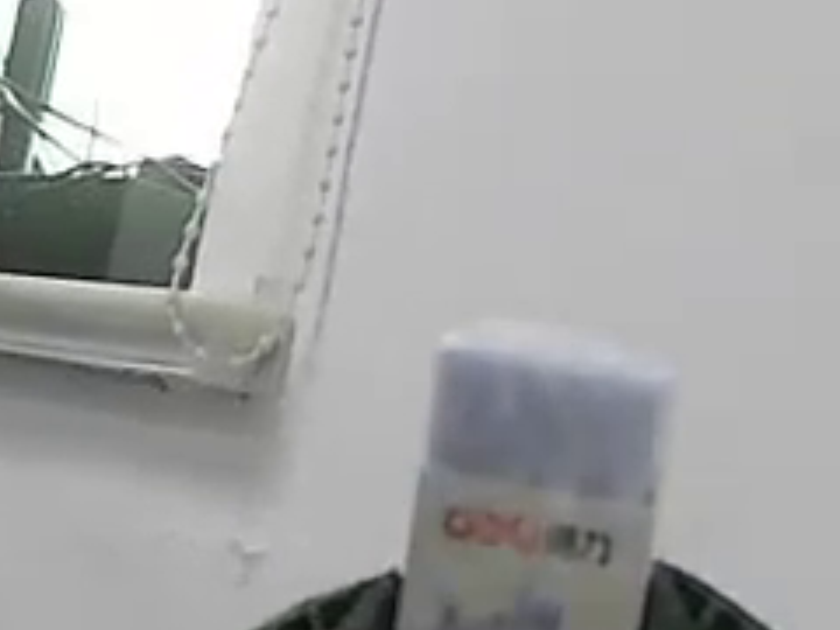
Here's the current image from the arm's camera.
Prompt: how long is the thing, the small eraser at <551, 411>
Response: 0.7 in.

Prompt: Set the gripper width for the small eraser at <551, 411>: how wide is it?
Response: 0.5 in.

